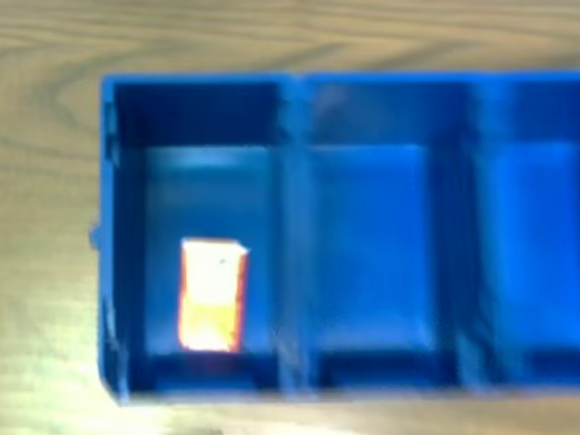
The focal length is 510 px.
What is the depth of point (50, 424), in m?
0.31
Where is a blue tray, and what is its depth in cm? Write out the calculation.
Position in the image: (452, 209)
Endpoints: (399, 74), (402, 390)
Span in pixels = √((402 - 399)² + (390 - 74)²) = 316 px
True span ≈ 16.8 cm
Depth = focal length × true span / span in pixels = 510 × 16.8 / 316 = 27.1 cm
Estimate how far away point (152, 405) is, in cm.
31.5
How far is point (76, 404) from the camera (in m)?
0.32
